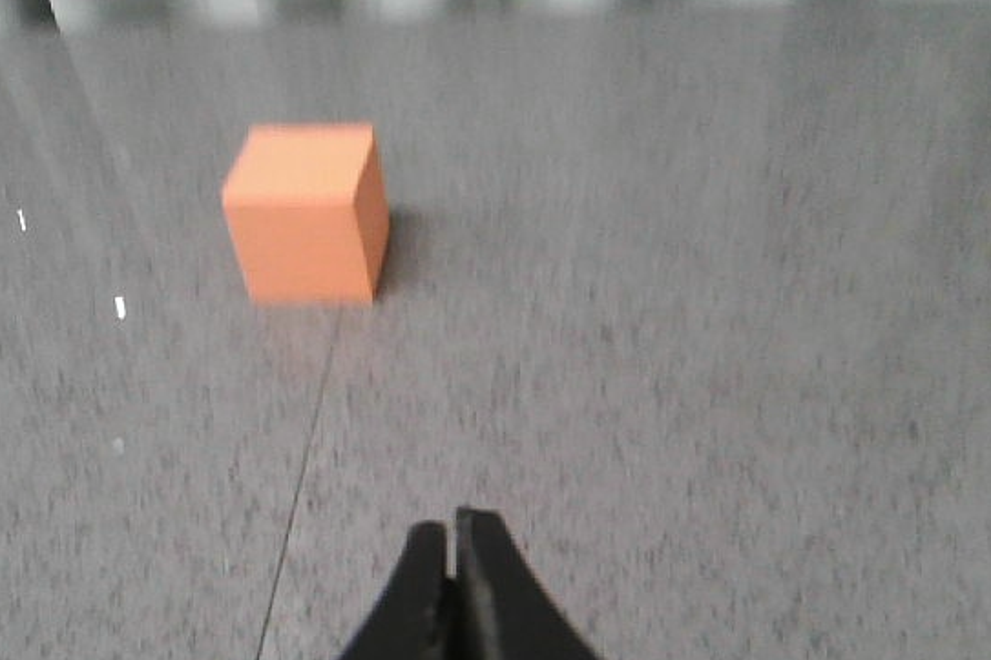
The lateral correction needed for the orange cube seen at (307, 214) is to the left.
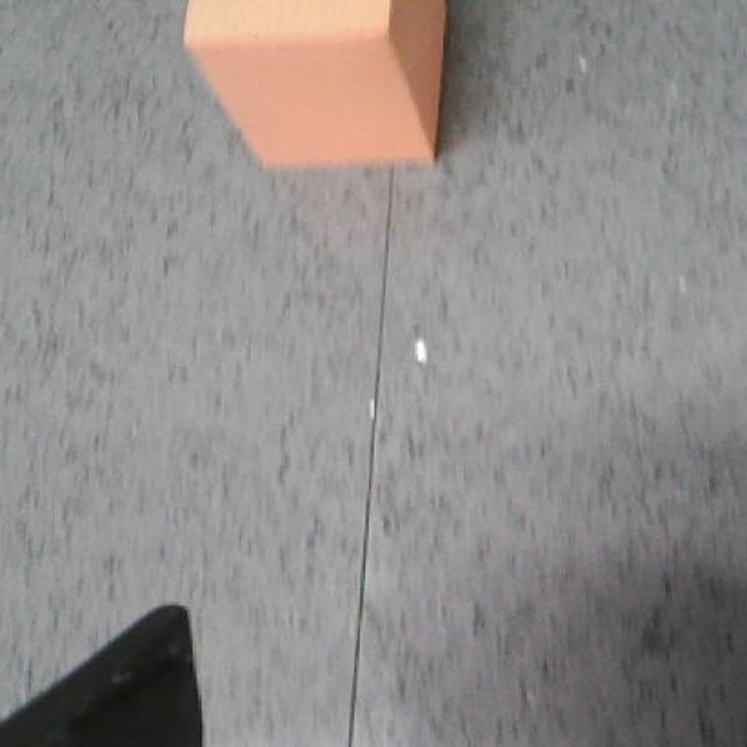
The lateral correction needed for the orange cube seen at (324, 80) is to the left.
